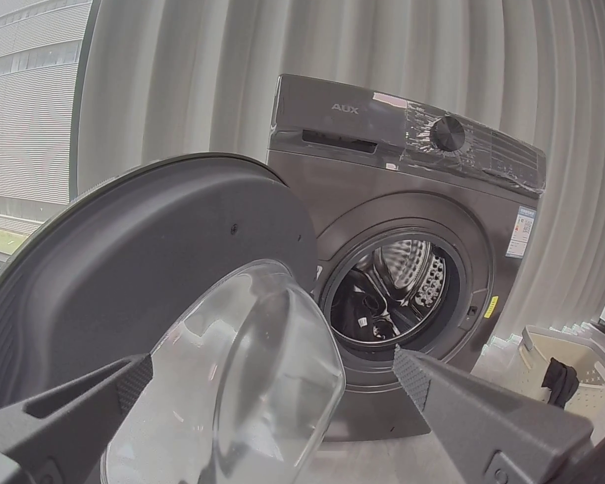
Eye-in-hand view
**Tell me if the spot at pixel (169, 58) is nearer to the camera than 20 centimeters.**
No.

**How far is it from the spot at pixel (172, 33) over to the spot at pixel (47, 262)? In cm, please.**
85.9

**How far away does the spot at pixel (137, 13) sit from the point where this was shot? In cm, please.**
51.5

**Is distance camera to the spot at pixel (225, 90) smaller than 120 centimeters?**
Yes.

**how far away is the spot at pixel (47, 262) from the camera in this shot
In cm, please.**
7.5

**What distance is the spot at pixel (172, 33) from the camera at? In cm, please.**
57.1

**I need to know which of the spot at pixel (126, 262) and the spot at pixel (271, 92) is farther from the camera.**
spot at pixel (271, 92)

